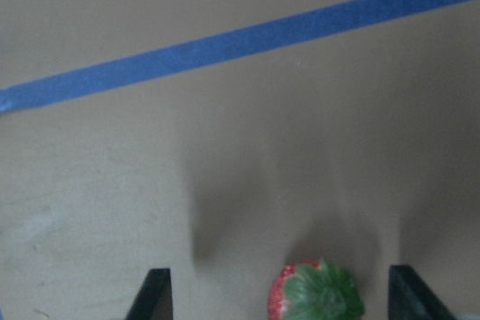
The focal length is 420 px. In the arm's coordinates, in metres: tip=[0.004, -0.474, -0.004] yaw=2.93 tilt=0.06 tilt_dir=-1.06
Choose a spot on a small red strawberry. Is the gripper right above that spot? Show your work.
Small red strawberry: pixel (314, 305)
Where the gripper would land: (278, 282)
Error right in the picture ≈ 0.011 m
Error up in the picture ≈ 0.002 m
Picture right, in the arm's axes = (cos(yaw), sin(yaw)) = (cos(2.93), sin(2.93)) = (-0.978, 0.210)
Picture up, in the arm's axes = (-sin(yaw), cos(yaw)) = (-0.210, -0.978)
Move = error right × picture right + error up × picture up = 0.011 × (-0.978, 0.210) + 0.002 × (-0.210, -0.978) = (-0.011, 0.000) m
Goal = tip + move = (0.004, -0.474) + (-0.011, 0.000) = (-0.007, -0.474) m
Distance to move = √((-0.011)² + 0.000²) = 0.011 m
Lined up (within 0.02 m)? 0.011 < 0.02, so yes
